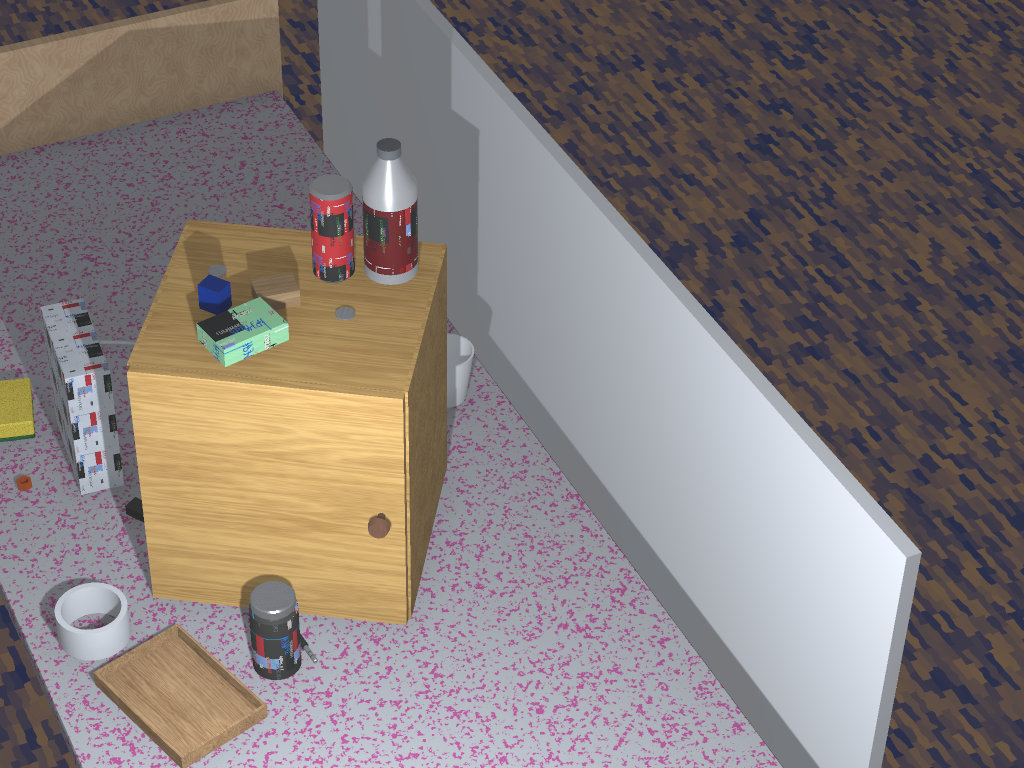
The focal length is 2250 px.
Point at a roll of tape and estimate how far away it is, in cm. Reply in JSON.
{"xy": [93, 638], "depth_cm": 282.1}
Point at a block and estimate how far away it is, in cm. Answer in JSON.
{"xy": [277, 290], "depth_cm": 277.5}
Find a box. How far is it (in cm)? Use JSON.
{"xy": [242, 331], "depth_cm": 270.5}
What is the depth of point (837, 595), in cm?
267.6
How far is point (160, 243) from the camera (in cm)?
352.8
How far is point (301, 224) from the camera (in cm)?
357.4
